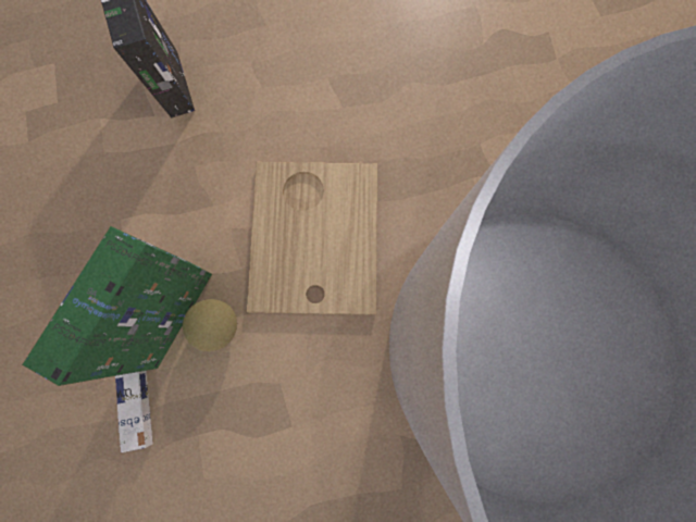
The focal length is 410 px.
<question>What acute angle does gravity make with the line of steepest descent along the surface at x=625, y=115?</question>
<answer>0°</answer>
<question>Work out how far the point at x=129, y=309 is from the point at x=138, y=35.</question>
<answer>7.3 inches</answer>
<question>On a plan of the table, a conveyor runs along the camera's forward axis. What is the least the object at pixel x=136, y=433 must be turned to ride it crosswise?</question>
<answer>80°</answer>
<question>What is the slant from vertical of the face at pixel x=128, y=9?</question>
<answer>89°</answer>
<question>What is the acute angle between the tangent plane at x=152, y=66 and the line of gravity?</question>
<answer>0°</answer>
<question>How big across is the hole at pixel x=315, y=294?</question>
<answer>0.6 inches</answer>
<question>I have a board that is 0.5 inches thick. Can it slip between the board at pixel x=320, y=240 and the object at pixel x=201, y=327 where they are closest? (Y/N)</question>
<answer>N</answer>
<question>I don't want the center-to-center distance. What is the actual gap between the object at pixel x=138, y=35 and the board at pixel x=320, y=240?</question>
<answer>3.1 inches</answer>
